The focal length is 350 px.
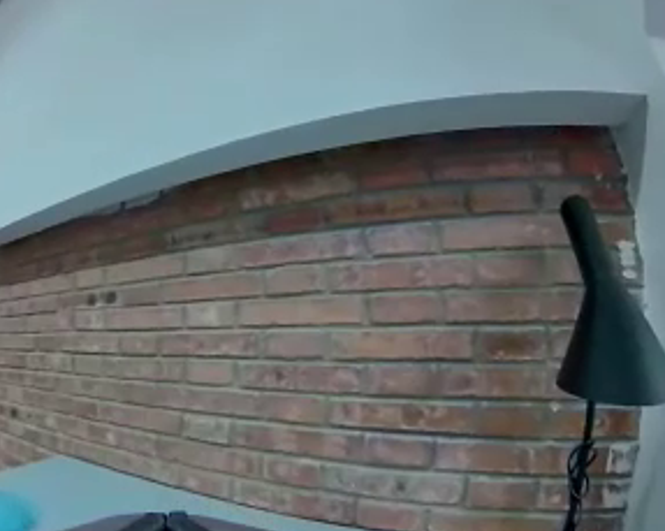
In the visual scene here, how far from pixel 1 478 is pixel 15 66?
1.335 metres

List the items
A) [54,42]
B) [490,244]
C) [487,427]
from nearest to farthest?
[487,427] → [490,244] → [54,42]

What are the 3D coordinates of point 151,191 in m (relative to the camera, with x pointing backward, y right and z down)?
(-0.686, -0.366, -0.173)

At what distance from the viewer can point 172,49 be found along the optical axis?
0.650m

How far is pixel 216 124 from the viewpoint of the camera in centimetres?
58.8

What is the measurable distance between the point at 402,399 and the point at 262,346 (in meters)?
0.256

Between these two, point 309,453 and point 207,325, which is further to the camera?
point 207,325

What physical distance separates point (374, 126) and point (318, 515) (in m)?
0.653

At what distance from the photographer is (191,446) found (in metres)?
0.606

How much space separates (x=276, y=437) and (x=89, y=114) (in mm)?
818

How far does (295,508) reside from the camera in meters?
0.555

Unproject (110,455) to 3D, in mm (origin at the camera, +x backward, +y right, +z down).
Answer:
(-625, -491, 446)

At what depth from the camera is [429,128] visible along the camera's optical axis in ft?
1.987

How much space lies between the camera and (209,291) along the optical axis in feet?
2.209

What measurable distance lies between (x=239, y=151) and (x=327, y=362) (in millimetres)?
394

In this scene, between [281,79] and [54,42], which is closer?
[281,79]

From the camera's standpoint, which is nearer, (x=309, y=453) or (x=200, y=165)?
(x=309, y=453)

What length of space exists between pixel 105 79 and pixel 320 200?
576mm

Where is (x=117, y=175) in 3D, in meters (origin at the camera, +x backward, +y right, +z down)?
(-0.614, -0.406, -0.201)

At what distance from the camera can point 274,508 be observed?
55.9 centimetres

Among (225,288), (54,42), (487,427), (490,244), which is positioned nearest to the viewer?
(487,427)

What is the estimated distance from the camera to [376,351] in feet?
1.982

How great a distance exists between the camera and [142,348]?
67.1 cm
